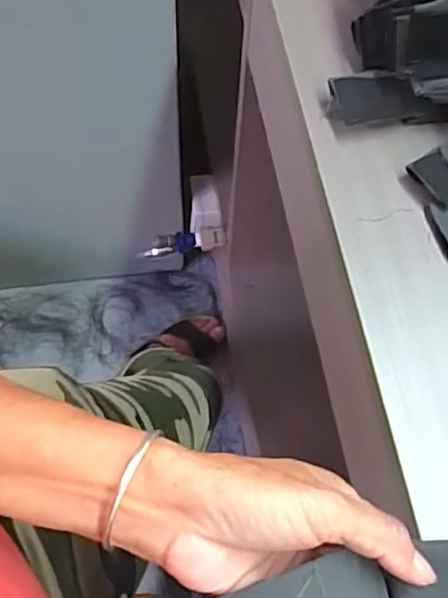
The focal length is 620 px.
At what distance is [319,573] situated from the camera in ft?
0.858

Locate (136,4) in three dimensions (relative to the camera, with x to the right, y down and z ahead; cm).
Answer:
(-11.3, -37.2, 83.3)

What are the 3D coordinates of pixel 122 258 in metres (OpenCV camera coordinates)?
(-0.201, -0.075, 1.239)

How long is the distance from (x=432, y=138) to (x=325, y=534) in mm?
300

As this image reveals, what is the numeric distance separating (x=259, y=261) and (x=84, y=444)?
75.7cm

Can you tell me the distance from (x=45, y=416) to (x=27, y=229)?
0.934 m

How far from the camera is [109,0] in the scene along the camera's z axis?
32.37 inches

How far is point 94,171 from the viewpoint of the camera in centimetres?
110.4

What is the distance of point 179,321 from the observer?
1.198m

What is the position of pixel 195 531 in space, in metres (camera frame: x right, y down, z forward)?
(-0.012, 0.098, 0.254)

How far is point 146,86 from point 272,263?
0.329 metres

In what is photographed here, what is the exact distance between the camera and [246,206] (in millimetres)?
1000

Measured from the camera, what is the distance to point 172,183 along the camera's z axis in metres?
1.134

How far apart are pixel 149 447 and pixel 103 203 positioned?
94.1 centimetres

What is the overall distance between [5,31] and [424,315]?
2.319 ft

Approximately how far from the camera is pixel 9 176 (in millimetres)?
1076

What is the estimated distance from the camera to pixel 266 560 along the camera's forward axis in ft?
0.897

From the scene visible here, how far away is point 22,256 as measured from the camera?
1.172m

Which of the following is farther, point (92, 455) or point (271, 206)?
point (271, 206)
